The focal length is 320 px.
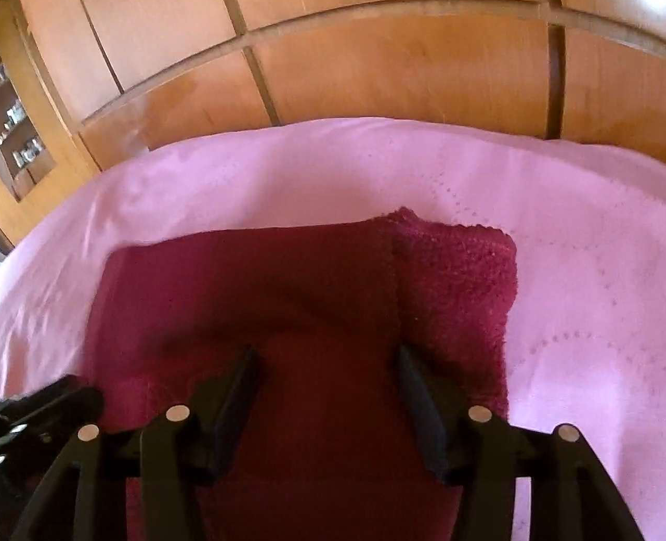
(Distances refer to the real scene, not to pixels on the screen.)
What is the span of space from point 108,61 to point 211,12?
348mm

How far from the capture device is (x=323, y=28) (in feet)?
1.094

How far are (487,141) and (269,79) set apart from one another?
1.116 feet

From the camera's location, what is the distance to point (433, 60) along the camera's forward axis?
0.314 meters

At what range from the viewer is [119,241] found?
32.2 cm

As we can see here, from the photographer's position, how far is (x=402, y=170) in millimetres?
257

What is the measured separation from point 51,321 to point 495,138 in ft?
1.683

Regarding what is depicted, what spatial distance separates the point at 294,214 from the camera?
0.260m

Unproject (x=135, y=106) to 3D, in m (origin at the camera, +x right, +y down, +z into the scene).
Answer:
(-0.443, -0.376, 0.558)

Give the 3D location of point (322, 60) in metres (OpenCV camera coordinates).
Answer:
(-0.012, -0.287, 0.372)

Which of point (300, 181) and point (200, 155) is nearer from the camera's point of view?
point (300, 181)

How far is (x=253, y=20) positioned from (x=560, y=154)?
1.399 feet

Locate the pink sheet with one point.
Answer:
(613, 266)

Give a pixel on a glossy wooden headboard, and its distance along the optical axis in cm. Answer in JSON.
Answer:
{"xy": [379, 58], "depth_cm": 34.1}

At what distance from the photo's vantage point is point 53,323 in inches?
10.10

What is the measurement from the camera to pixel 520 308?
0.493 feet

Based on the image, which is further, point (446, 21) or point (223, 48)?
point (223, 48)

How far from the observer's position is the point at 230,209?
0.959 feet
